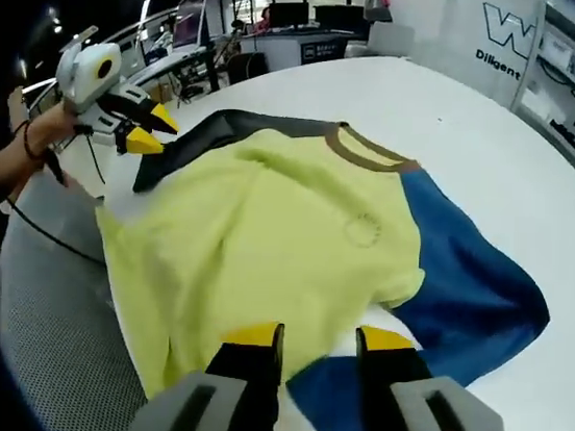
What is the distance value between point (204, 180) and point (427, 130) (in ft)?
1.186

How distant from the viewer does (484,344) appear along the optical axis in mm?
89

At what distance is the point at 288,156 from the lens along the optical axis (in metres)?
0.263

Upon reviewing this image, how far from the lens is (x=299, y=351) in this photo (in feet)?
0.447

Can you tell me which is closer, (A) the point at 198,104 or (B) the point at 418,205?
(B) the point at 418,205

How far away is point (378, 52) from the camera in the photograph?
164.4 centimetres

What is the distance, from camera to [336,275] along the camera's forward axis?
6.73 inches

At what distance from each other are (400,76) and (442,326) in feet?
2.310

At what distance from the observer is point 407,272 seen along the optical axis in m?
0.147

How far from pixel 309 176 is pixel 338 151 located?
6.2cm

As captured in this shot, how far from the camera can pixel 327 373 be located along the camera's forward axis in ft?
0.392

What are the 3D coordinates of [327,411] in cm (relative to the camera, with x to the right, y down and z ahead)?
(2.2, 13.2, 10.2)

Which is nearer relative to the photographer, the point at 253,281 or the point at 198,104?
the point at 253,281

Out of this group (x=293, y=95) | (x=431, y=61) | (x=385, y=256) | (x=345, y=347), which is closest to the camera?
(x=345, y=347)

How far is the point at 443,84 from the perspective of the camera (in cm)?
51.5

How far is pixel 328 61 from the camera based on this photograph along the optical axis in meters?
0.626

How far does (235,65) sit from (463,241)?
2.601 m

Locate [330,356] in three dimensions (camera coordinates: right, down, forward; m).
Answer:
(0.028, 0.099, 0.129)

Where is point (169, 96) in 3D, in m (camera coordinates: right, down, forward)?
(-2.099, -2.051, 2.992)

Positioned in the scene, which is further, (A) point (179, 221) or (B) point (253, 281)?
(A) point (179, 221)

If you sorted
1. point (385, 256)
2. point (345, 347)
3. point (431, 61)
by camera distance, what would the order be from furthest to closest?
point (431, 61), point (385, 256), point (345, 347)

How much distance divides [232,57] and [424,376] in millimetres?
2716

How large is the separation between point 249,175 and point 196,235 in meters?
0.095
